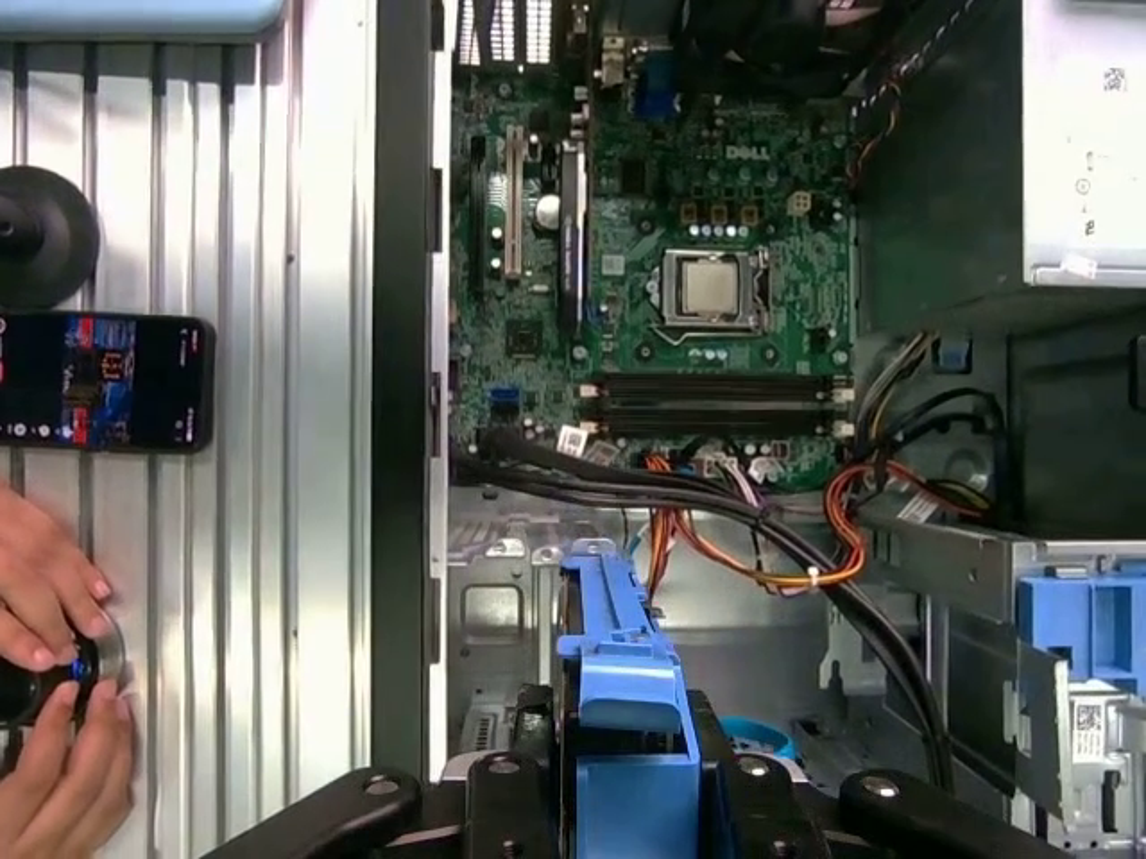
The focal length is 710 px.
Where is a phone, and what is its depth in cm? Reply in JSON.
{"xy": [120, 383], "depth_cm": 40.1}
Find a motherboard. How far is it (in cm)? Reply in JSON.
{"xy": [650, 249], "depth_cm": 41.6}
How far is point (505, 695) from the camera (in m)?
0.421
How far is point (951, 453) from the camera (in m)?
0.435
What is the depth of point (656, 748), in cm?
12.1
